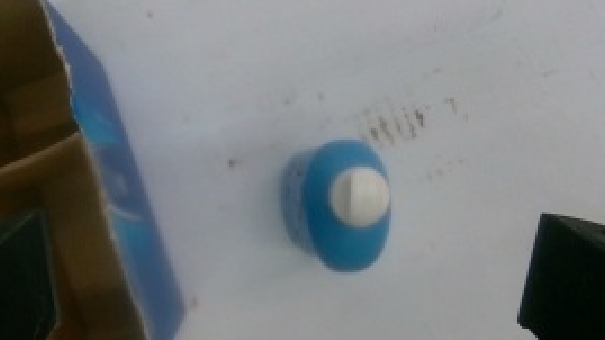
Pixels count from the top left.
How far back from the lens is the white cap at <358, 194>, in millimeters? The camera is 261 millimeters from the white cap at <358, 194>.
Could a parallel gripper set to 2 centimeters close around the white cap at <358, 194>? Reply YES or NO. NO.
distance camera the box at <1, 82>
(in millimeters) I'd say 421 millimeters.
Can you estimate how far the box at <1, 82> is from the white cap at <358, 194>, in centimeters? About 33.0 centimeters apart.
